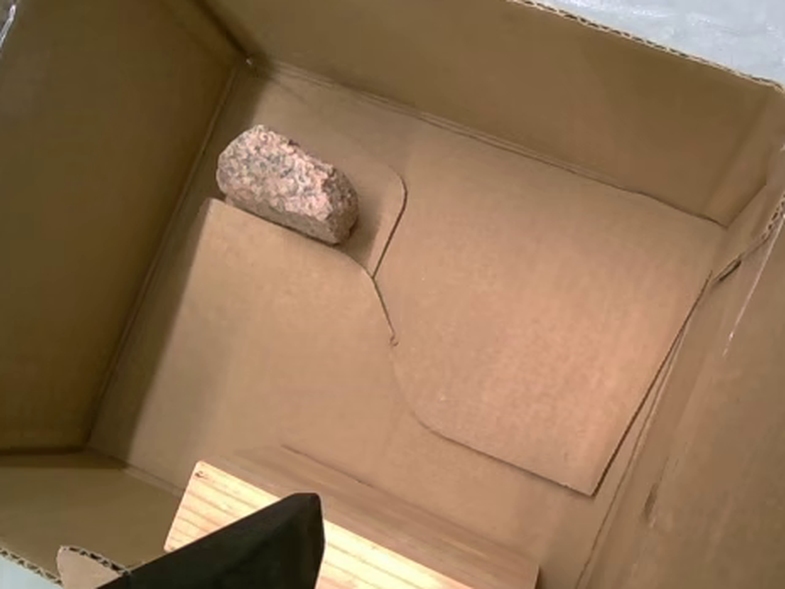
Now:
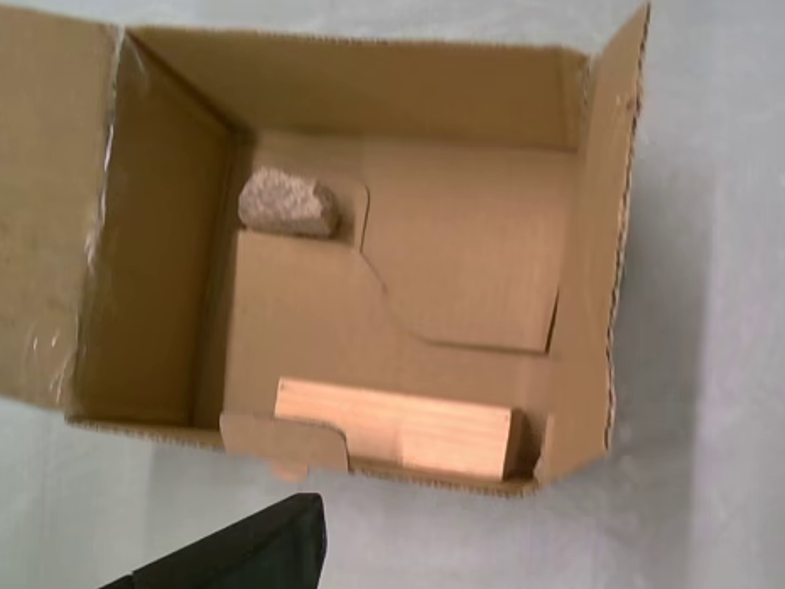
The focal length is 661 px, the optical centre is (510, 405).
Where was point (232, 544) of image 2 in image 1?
on the gripper
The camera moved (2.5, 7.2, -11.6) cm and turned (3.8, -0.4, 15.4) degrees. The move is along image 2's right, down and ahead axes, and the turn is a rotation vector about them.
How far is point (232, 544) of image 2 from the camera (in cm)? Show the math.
Match in image 1: it moves with the camera, so can't triangulate
Estimated depth ≈ 8.3 cm
